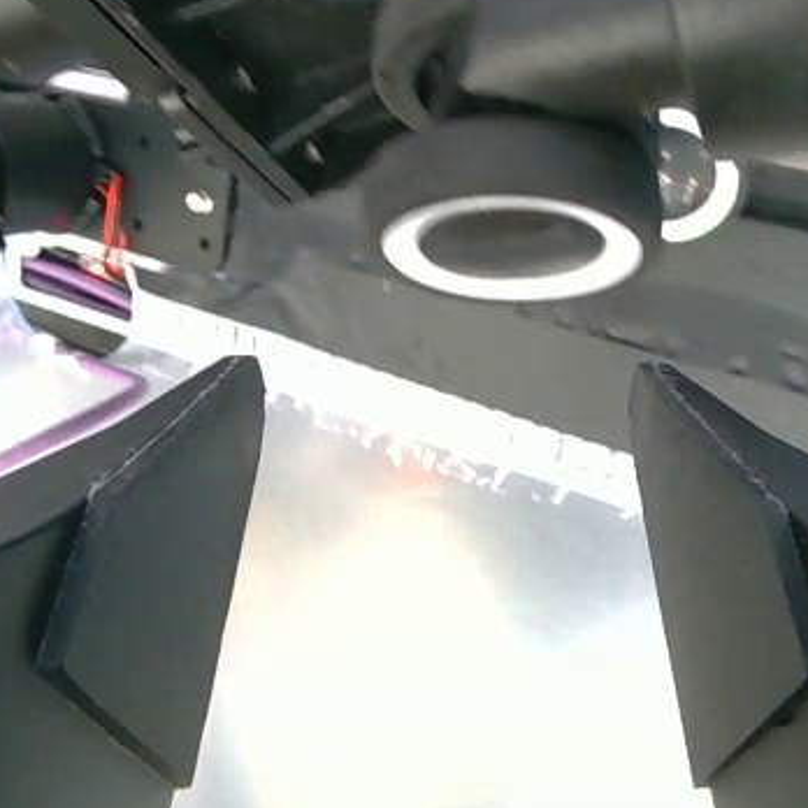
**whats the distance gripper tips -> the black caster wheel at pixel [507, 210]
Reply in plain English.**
Distance is 34 millimetres.

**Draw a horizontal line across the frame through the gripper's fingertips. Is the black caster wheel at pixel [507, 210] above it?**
Yes.

